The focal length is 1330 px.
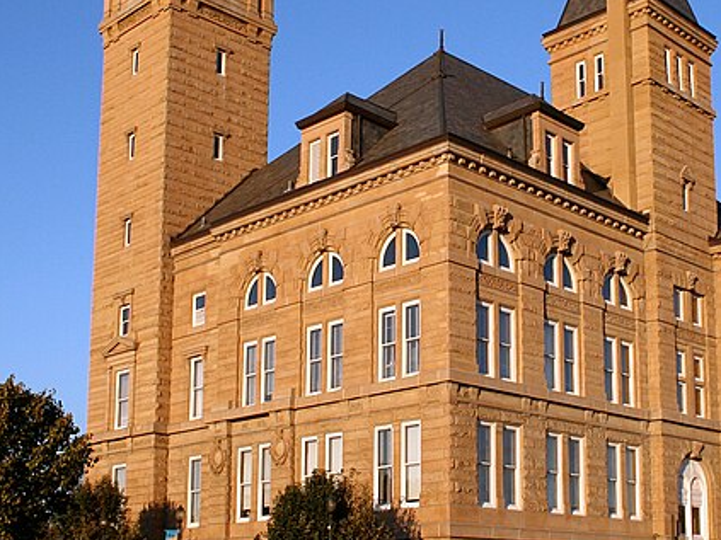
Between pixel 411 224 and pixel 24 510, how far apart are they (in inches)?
913

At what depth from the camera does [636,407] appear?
166 feet

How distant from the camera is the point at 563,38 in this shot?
5755 centimetres

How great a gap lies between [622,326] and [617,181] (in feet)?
21.3

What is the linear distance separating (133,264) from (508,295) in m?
18.6

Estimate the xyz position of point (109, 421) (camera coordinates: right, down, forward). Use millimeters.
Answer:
(-10504, 6361, 57265)

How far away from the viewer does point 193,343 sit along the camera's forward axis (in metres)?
54.4

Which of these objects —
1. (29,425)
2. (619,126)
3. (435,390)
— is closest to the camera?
(29,425)

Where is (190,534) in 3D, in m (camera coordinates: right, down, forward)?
(-6.54, 10.18, 52.47)

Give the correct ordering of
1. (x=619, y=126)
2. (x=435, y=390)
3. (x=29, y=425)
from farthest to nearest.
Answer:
(x=619, y=126) > (x=435, y=390) > (x=29, y=425)

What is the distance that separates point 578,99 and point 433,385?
1905 cm

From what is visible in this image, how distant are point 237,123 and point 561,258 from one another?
59.3ft

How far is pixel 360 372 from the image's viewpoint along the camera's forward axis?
45885 millimetres

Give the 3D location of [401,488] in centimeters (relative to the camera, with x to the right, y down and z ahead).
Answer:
(135, 713, 4388)

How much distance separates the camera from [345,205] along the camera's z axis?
4774 centimetres

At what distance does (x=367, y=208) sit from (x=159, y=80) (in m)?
14.8

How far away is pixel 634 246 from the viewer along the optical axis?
5201 centimetres

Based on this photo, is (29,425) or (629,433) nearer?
(29,425)

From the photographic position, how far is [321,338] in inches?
1901

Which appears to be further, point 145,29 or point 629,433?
point 145,29

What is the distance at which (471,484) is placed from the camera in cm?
4257

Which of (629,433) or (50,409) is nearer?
(50,409)

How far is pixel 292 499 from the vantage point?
42222 mm
